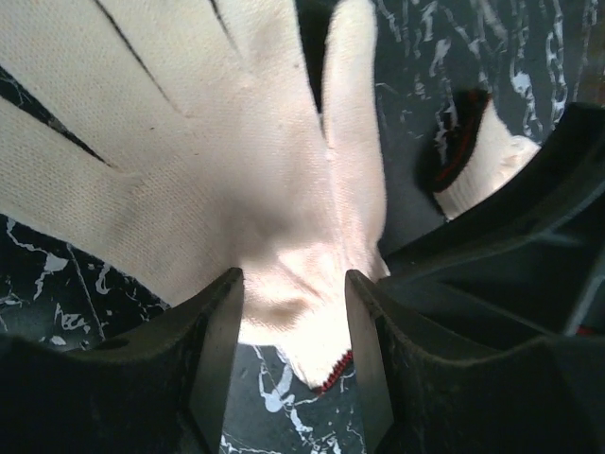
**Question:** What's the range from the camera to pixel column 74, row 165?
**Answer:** Around 10.6 centimeters.

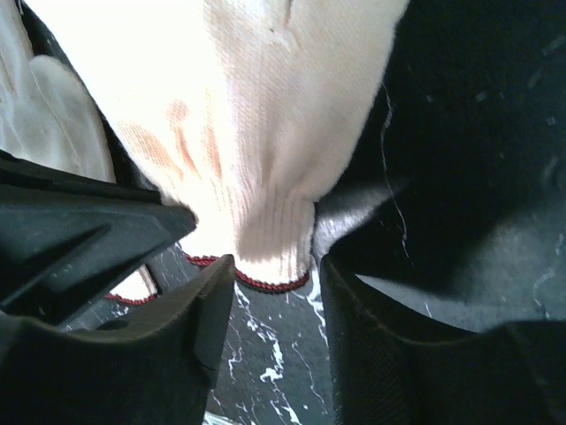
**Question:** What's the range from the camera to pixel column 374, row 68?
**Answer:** Around 10.0 centimeters.

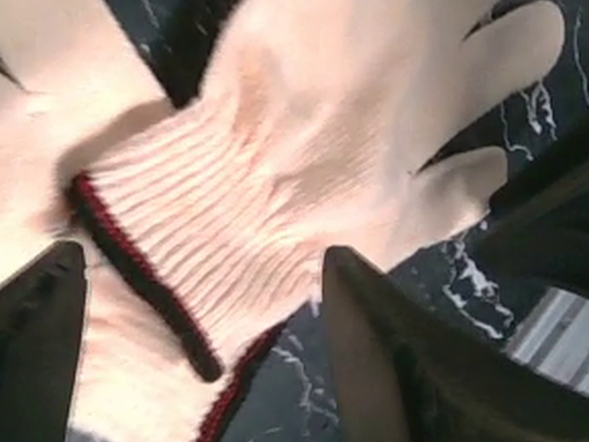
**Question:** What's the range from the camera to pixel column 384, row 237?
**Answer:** Around 27.4 centimeters.

